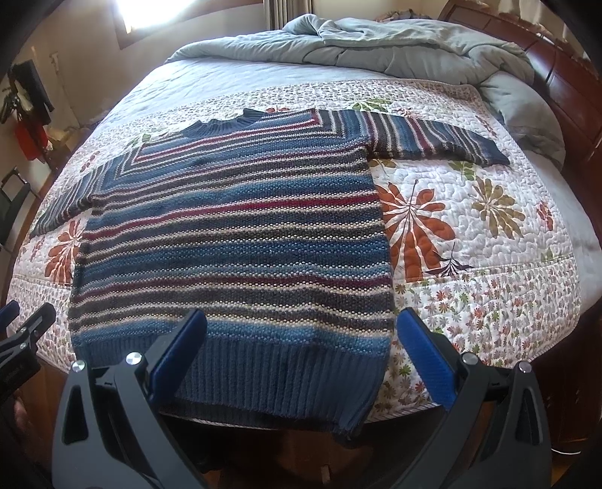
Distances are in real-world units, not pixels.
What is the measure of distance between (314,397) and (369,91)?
2.236 feet

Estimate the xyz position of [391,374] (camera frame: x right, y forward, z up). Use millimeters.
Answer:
(92, 202, -132)

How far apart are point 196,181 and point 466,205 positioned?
16.98 inches

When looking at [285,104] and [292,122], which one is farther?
[285,104]

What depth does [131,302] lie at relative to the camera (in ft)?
0.78

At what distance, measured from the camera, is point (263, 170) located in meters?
0.34

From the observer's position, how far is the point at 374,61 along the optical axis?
0.59 meters

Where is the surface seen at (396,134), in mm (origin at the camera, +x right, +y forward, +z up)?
(176, 374, 213)

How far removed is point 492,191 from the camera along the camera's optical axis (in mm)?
307

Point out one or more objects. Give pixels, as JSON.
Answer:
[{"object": "dark wooden headboard", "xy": [564, 71]}]

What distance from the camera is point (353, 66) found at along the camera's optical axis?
0.65 m

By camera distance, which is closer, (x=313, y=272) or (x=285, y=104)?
(x=313, y=272)

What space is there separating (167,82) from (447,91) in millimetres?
1199

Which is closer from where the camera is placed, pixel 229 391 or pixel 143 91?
pixel 229 391

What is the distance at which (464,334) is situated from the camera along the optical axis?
20.9 cm

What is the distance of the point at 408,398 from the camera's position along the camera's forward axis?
188 millimetres

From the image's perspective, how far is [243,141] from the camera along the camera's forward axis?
1.256 ft

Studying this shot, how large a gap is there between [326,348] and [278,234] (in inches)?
5.58
